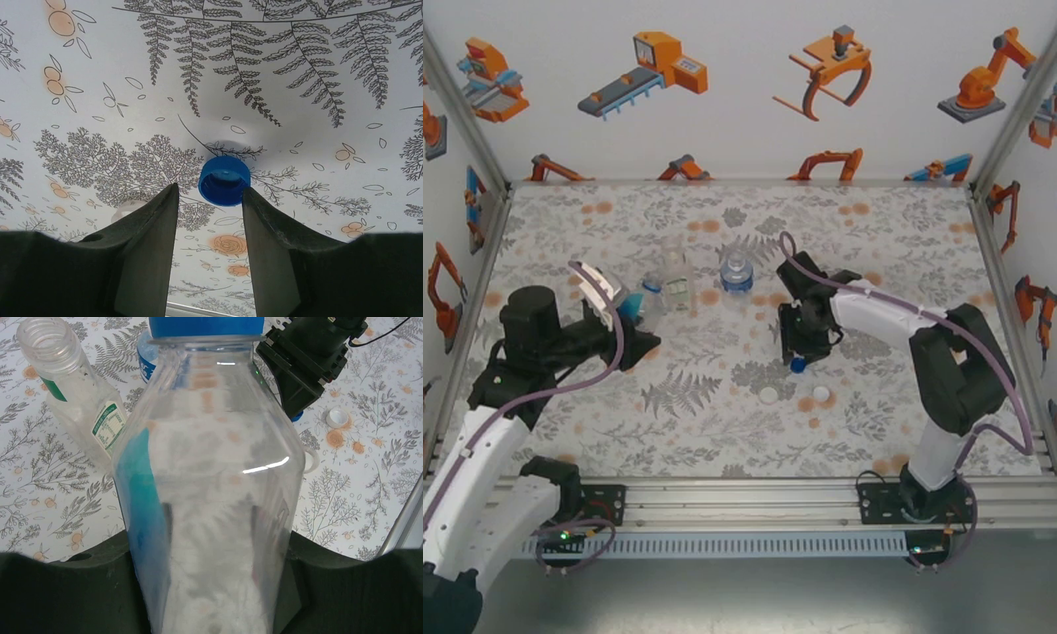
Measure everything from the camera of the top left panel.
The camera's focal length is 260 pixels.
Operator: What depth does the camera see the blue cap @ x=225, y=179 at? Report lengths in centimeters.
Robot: 16.3 cm
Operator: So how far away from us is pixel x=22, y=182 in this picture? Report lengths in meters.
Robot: 0.204 m
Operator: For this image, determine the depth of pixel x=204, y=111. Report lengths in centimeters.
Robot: 13.9 cm
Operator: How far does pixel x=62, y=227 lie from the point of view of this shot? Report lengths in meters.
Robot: 0.236 m
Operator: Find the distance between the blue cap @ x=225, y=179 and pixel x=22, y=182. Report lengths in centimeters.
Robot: 16.3 cm
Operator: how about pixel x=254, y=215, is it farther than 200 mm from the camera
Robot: No
